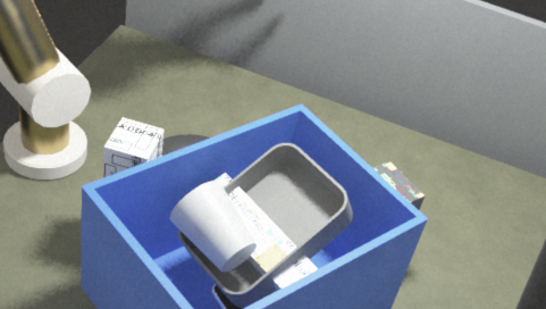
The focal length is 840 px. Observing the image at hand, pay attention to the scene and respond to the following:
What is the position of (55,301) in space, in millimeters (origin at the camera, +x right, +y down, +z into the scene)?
(-331, 224, 1298)

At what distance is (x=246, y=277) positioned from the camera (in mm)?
1233

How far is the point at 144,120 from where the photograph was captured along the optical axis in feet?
5.38

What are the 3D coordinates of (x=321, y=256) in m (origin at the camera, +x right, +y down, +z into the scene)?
(0.084, 0.175, 1.446)

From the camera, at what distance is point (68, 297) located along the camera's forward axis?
4.292ft

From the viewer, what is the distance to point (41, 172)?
57.72 inches

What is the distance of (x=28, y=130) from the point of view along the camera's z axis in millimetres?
1448

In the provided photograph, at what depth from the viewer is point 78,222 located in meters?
1.42

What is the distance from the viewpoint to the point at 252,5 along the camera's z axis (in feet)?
5.79

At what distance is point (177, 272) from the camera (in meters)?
1.37

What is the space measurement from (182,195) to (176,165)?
0.07 metres

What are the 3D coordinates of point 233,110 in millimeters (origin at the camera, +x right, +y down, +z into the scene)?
(-79, -88, 1706)

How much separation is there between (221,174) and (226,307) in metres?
0.23

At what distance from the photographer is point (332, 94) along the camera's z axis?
1.83 meters
